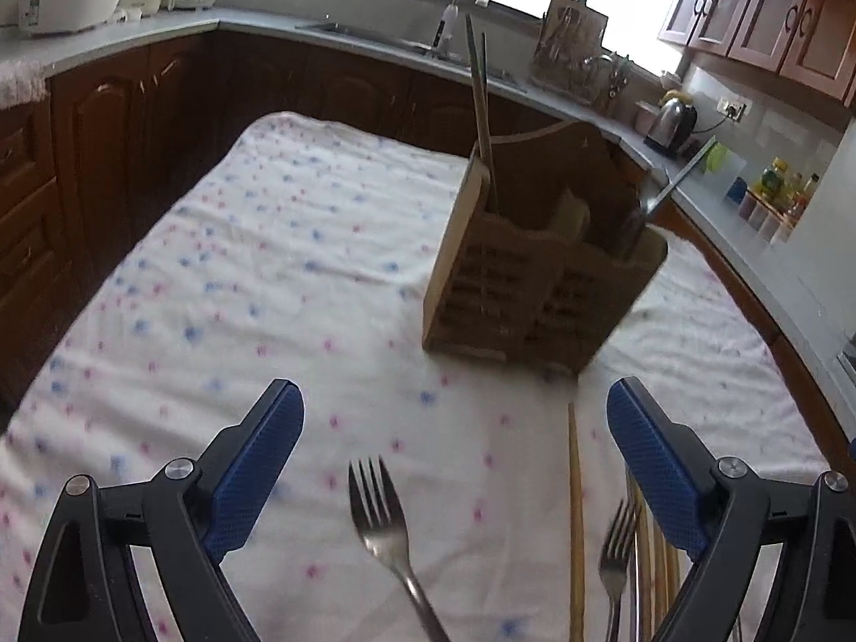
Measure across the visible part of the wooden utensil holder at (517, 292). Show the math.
Real size ~ 19.3 cm
Opposite edges: (517, 362), (592, 125)
Apparent size = sqrt((592 - 517)**2 + (362 - 125)**2) = 249 px
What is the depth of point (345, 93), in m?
1.205
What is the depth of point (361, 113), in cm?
124.8
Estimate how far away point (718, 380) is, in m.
0.400
